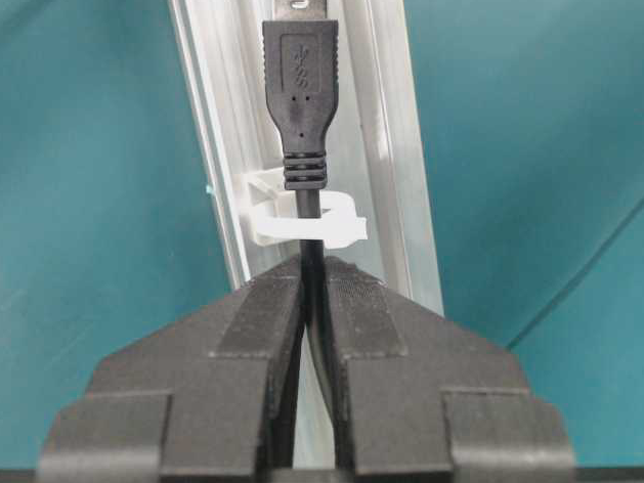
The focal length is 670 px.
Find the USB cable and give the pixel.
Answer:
(305, 117)

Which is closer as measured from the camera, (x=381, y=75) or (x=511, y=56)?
(x=381, y=75)

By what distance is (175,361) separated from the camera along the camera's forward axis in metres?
0.09

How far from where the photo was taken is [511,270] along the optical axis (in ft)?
0.82

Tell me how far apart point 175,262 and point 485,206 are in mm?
112

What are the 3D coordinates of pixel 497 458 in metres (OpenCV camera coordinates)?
(0.021, 0.026, 0.078)

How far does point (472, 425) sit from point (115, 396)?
44 millimetres

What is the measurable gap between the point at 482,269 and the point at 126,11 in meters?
0.15

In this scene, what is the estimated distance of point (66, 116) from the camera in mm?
186

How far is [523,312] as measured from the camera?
10.09 inches

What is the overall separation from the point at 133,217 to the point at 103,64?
0.04 m

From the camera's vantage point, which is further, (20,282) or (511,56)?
(511,56)

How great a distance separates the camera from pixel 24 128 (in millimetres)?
183

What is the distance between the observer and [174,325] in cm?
10.7

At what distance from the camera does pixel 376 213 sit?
0.19m

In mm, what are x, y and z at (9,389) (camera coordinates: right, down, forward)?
(-92, 44, 195)

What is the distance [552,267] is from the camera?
0.842 feet

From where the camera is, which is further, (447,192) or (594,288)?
(594,288)
